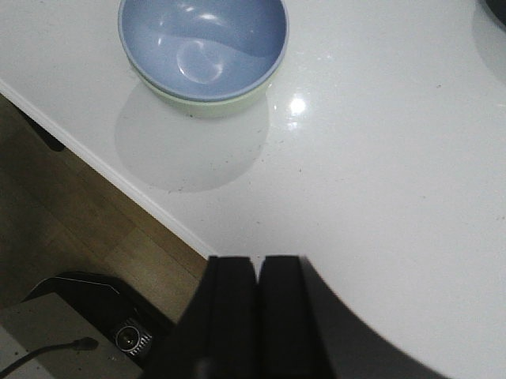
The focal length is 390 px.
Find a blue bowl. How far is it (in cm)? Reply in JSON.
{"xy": [201, 50], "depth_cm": 37.0}
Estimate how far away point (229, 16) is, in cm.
36.7
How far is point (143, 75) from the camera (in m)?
0.30
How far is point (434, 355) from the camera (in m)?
0.30
